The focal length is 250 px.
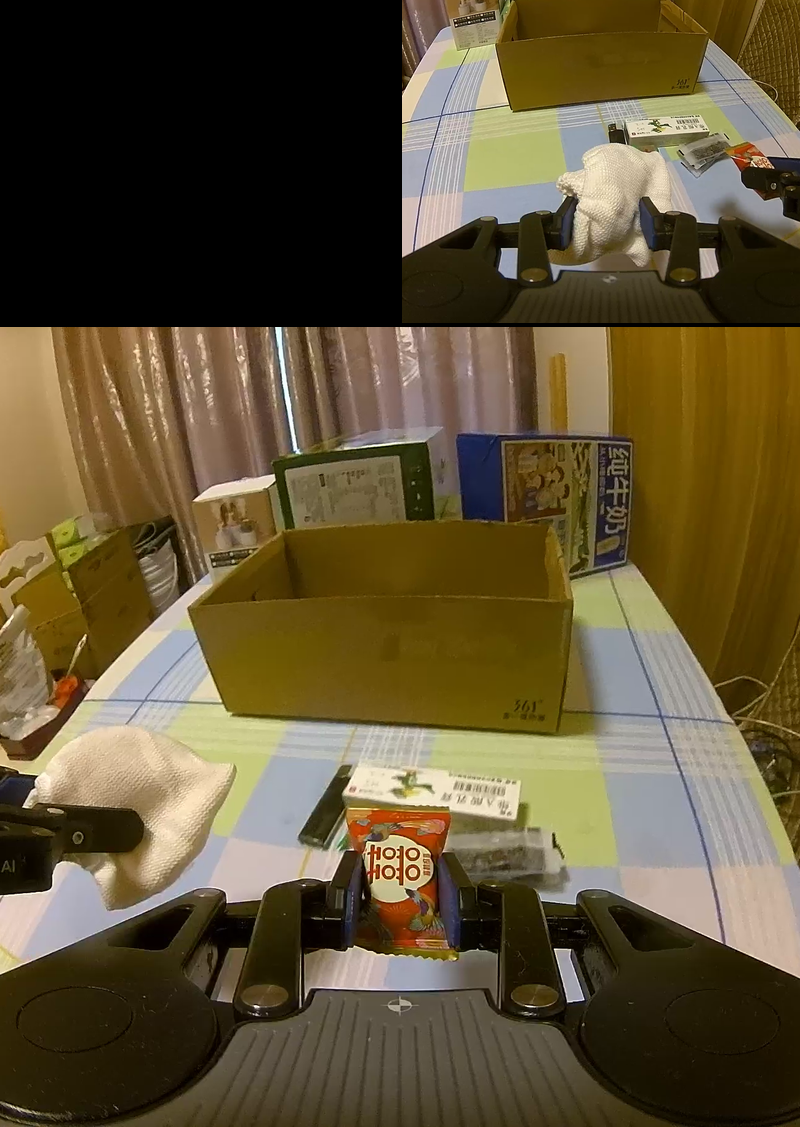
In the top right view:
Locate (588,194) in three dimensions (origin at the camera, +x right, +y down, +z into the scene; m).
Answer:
(-0.007, 0.017, 0.132)

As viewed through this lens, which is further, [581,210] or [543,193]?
[543,193]

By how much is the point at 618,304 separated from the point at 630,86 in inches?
15.82

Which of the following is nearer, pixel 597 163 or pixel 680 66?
pixel 597 163

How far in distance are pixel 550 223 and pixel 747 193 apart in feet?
1.05

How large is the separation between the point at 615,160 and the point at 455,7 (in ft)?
1.92

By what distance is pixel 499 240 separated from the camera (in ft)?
0.31

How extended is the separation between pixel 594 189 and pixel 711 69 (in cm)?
51.5

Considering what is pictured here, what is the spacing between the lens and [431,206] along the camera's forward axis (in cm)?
29.4

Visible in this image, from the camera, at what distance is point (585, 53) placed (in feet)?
1.15

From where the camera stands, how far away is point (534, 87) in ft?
1.25

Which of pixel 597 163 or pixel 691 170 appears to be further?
pixel 691 170

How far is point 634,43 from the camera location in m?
0.35

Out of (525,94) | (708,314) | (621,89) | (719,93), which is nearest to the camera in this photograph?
(708,314)

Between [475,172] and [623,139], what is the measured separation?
22.2 cm

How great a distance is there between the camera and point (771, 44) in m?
0.76

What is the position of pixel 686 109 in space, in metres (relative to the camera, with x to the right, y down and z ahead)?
(0.153, -0.093, 0.433)

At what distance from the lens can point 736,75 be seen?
51.4 cm

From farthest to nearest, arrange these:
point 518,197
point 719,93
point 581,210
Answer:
point 719,93 > point 518,197 > point 581,210

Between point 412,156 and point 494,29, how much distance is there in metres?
0.37

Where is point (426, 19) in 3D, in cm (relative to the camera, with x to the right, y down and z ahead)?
(-112.7, -86.6, 114.9)

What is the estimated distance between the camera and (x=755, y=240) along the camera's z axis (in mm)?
77

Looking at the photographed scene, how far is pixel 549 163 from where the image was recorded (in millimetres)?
351
